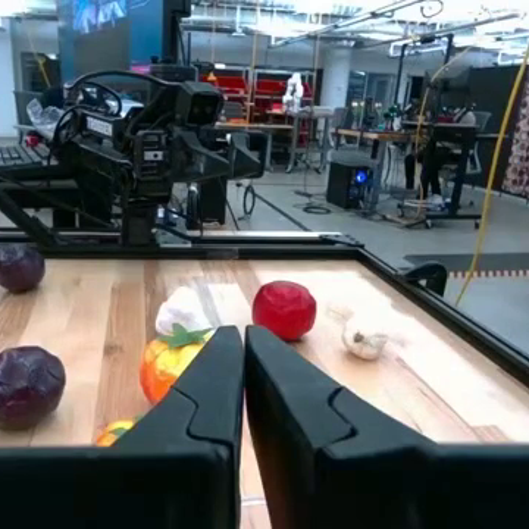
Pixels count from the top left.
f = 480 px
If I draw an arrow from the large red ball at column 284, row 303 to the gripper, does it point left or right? left
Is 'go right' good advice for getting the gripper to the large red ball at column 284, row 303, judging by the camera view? yes
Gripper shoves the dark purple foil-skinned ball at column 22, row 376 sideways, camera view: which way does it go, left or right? left
